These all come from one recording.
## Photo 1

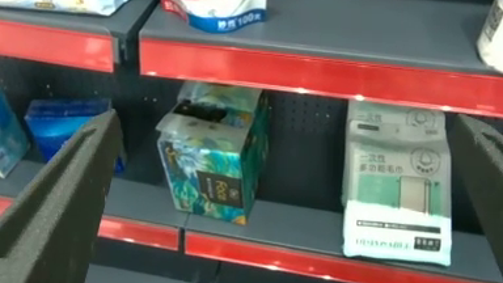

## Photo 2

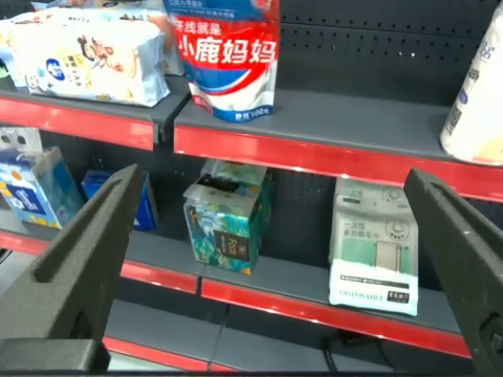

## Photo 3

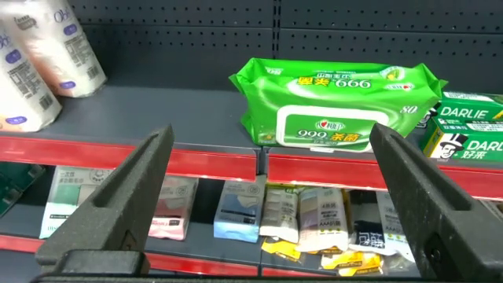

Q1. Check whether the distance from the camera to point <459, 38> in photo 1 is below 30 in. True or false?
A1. true

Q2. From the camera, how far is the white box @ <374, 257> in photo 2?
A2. 27.6 in

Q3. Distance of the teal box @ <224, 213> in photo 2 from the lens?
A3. 24.9 in

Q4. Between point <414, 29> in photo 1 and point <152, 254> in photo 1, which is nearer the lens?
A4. point <414, 29> in photo 1

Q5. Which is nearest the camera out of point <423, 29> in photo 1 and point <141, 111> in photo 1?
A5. point <423, 29> in photo 1

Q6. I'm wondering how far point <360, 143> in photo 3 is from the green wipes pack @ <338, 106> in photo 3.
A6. 2.6 in

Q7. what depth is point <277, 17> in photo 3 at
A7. 19.6 in

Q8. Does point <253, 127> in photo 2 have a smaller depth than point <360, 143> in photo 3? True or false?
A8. false

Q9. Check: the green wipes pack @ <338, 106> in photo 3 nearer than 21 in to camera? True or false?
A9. true

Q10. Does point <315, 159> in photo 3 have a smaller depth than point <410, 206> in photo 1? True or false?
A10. true

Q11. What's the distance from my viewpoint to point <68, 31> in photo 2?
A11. 17.9 in

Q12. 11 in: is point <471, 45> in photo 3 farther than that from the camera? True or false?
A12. true

